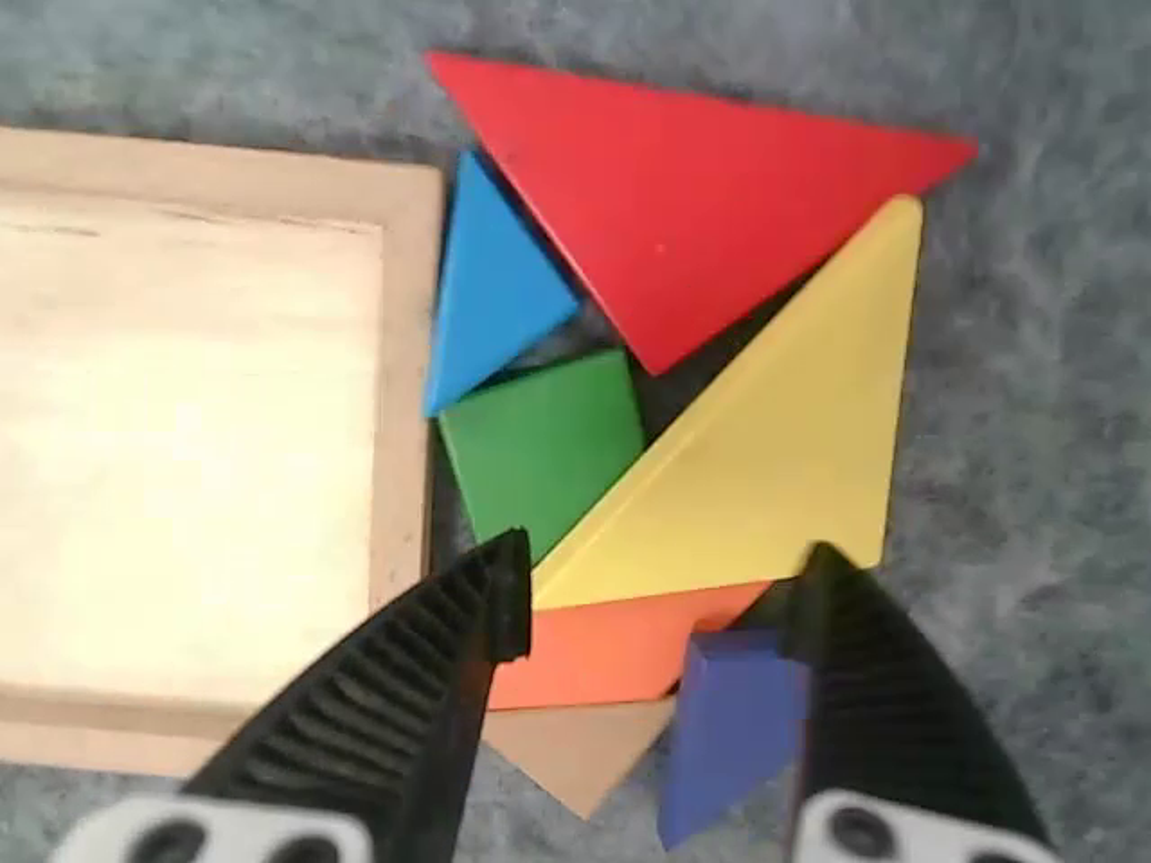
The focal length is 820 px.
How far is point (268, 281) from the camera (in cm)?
15.4
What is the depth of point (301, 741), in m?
0.084
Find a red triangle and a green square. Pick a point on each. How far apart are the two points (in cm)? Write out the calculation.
Red triangle: pixel (689, 205), depth: about 14.5 cm
Green square: pixel (542, 441), depth: about 15.1 cm
Difference in the image plane: about 4.9 cm
Depth difference = 15.1 - 14.5 = 0.6 cm
Straight-line distance = sqrt(difference in the image plane^2 + depth difference^2) = sqrt(4.9^2 + 0.6^2) = 4.9 cm
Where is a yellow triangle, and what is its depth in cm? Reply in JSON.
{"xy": [774, 466], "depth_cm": 14.8}
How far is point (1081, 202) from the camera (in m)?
0.147
